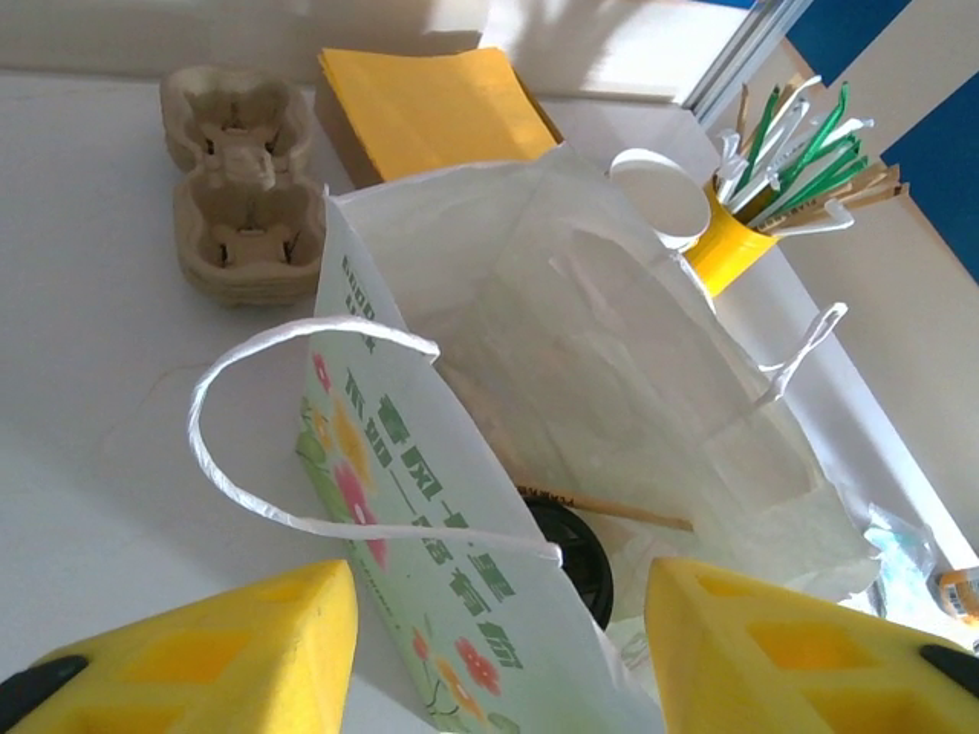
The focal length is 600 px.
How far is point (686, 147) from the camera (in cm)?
80.8
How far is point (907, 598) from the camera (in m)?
0.552
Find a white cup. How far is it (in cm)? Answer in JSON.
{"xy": [661, 190], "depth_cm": 45.6}
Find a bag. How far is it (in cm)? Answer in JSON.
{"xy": [600, 375], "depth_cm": 31.4}
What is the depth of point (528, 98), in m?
0.625
